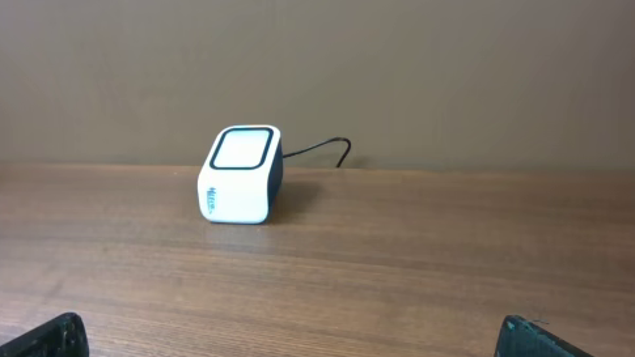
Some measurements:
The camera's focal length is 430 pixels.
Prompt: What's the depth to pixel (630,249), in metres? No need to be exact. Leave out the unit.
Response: 0.42

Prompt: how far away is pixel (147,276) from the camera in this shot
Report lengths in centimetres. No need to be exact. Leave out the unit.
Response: 43

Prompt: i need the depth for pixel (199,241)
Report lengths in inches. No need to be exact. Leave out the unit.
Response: 19

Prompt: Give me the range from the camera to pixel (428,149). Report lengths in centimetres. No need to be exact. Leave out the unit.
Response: 63

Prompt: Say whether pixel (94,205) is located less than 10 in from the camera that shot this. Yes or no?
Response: no

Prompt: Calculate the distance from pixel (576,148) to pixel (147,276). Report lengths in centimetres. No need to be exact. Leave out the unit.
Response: 57

